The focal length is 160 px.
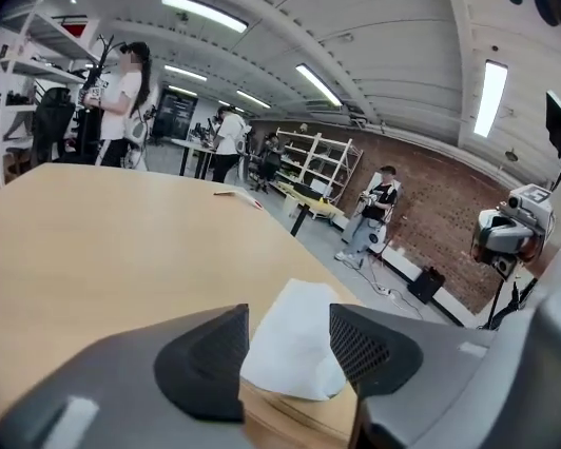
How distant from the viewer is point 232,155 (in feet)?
6.732

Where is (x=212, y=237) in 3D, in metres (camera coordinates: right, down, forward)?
(-0.165, 0.031, 0.370)

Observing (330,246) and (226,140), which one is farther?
(330,246)

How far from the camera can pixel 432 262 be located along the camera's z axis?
2173 mm

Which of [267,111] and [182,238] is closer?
[182,238]

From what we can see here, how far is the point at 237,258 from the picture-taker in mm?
339

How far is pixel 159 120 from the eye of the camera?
4367mm

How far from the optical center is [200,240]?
1.120 ft

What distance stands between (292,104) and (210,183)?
502.1 cm

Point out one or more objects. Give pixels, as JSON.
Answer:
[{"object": "tissue", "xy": [295, 342]}]

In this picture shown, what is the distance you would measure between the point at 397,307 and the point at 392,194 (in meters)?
1.599

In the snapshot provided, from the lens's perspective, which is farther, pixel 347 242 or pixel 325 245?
pixel 347 242

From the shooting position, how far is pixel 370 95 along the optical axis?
2314 mm

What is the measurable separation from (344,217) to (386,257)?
129.4 centimetres

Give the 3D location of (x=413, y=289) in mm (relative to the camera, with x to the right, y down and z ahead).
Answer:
(2279, 1106, 2096)

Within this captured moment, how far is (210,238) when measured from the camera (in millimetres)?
362

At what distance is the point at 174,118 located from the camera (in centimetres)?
454.6

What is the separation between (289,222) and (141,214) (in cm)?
259.5
